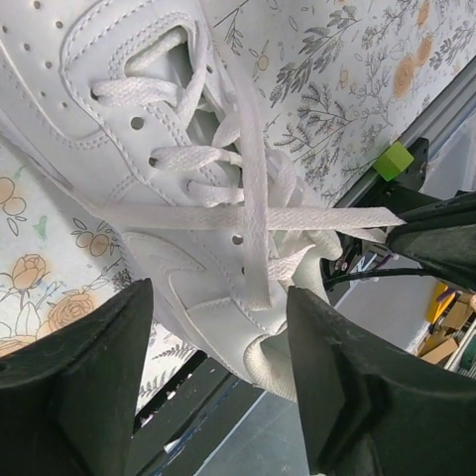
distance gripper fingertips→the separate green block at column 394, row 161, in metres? 0.337 m
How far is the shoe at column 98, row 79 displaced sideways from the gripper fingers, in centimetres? left: 3.7 cm
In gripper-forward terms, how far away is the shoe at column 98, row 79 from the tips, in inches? 1.5 in
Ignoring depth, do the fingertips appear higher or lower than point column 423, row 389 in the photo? higher
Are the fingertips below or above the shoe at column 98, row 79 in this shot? below
